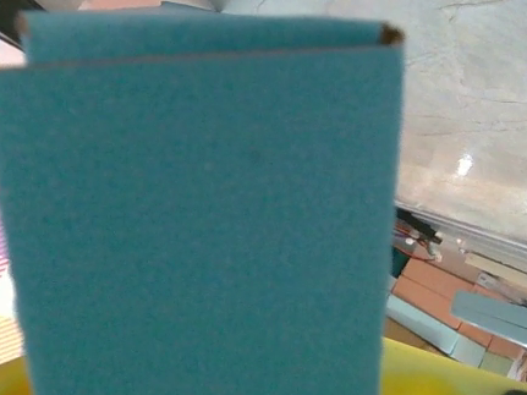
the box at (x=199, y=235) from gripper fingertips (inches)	2
